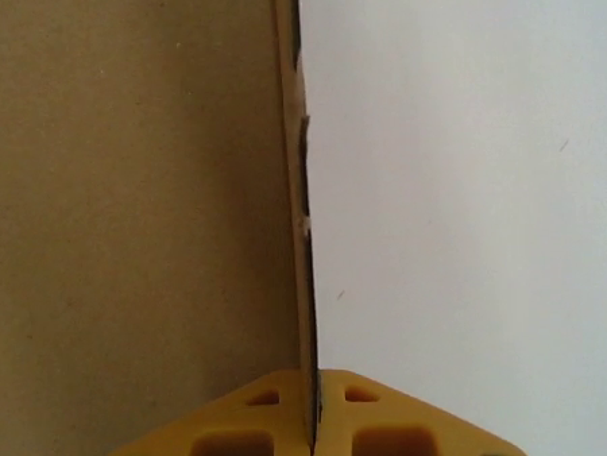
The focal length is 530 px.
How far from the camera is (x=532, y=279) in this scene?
255 millimetres

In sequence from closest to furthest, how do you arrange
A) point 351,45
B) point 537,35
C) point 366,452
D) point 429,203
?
1. point 366,452
2. point 351,45
3. point 429,203
4. point 537,35

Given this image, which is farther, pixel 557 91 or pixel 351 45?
pixel 557 91

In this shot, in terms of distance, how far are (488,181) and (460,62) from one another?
53 millimetres

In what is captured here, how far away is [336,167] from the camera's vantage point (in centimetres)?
18.3

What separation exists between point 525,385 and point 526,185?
0.321 feet

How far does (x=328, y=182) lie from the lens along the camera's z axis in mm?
182

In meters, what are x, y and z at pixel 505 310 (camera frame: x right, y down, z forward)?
(0.094, 0.038, 0.245)

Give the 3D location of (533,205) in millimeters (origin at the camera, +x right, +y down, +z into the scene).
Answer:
(111, -11, 251)

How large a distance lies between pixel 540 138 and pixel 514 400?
12.7 centimetres

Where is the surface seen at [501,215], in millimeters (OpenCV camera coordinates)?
(90, -6, 237)

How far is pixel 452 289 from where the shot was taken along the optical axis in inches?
8.76

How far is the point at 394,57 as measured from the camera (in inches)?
7.63

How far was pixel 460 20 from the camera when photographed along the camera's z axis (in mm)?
212

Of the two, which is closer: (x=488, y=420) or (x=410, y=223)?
(x=410, y=223)

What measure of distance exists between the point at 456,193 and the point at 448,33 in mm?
66

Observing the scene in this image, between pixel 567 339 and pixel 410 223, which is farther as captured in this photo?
pixel 567 339

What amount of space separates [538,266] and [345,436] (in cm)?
22.5

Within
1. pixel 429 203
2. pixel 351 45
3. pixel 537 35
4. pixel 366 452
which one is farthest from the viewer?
pixel 537 35

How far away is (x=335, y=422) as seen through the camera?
0.065 m

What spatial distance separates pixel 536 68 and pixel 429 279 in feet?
0.389

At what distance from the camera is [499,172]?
23.4 centimetres

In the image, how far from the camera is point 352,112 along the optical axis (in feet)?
0.606
